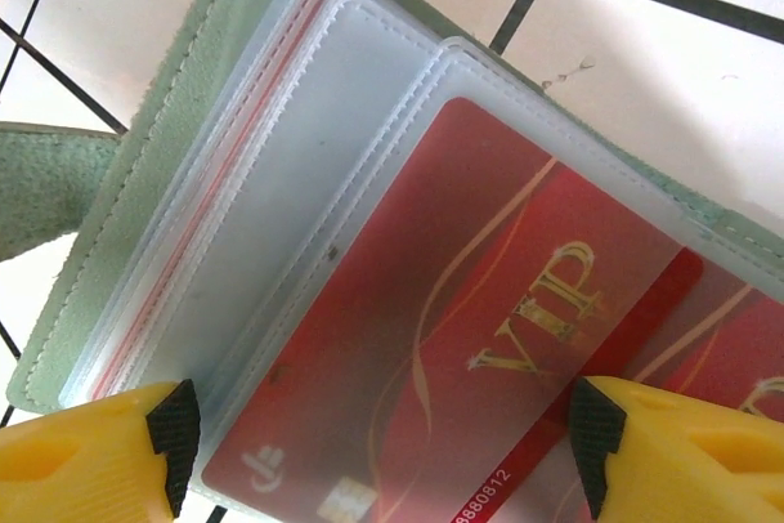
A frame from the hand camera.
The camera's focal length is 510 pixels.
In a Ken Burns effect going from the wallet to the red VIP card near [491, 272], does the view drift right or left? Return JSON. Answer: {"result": "right"}
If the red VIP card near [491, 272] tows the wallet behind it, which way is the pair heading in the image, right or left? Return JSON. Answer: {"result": "right"}
